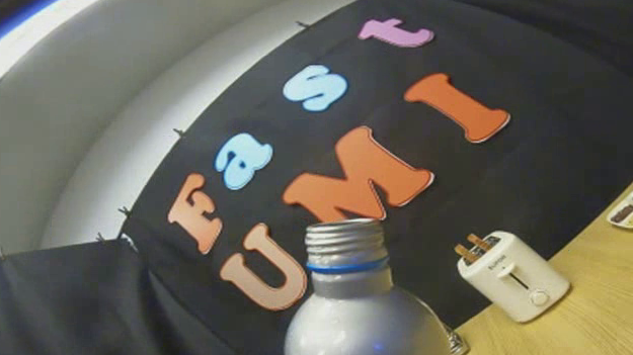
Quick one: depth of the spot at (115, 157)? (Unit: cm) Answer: The spot at (115, 157) sits about 171.5 centimeters away.
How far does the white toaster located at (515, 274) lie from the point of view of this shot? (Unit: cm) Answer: About 45.0 centimeters.
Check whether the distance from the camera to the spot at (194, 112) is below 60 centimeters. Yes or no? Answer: No
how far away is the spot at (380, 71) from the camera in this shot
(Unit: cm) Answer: It's roughly 97.8 centimeters from the lens.
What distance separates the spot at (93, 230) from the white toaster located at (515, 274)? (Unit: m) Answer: About 2.288 meters, straight-line.
